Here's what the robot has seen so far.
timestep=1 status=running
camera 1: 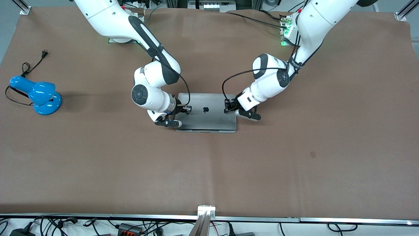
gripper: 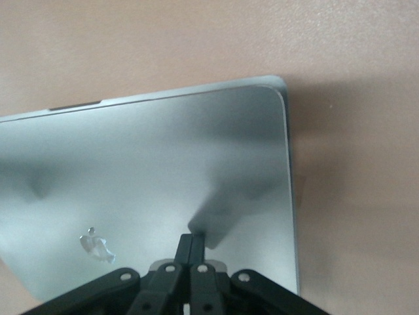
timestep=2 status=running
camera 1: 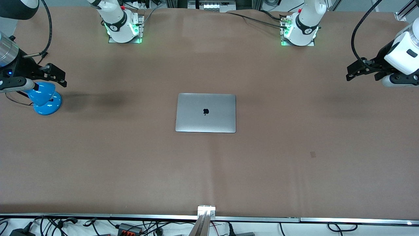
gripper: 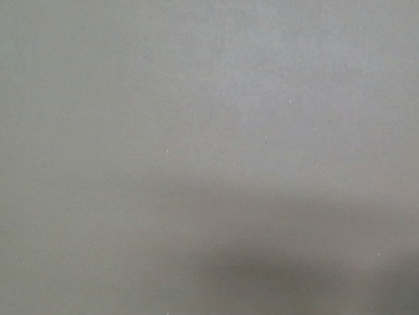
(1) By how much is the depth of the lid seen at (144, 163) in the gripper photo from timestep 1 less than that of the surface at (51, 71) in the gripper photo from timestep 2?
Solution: 15.1 in.
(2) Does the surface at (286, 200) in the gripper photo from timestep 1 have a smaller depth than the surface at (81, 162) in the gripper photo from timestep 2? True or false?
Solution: True.
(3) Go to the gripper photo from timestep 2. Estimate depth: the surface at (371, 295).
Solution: 21.0 in.
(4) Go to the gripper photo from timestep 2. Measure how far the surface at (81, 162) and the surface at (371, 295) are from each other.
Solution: 14.4 in.
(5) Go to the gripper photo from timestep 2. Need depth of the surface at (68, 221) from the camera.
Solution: 22.8 in.
